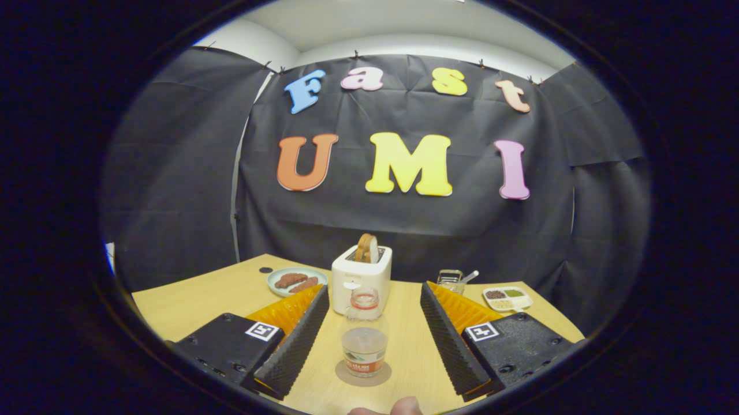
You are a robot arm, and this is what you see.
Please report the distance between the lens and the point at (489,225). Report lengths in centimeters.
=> approx. 65.9 cm
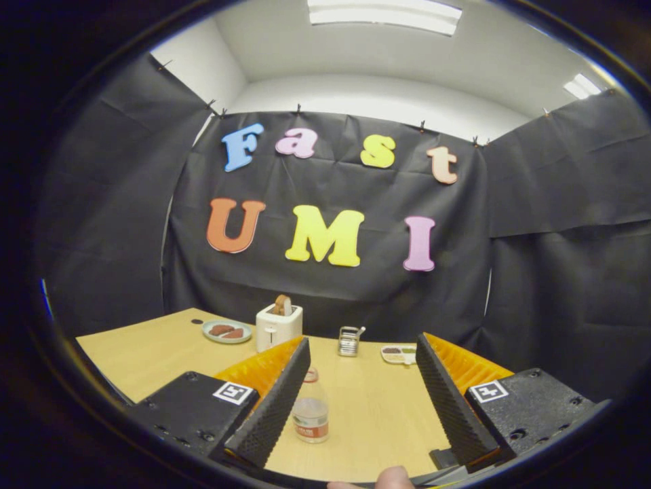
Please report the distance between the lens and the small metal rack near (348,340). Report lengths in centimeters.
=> approx. 72.5 cm
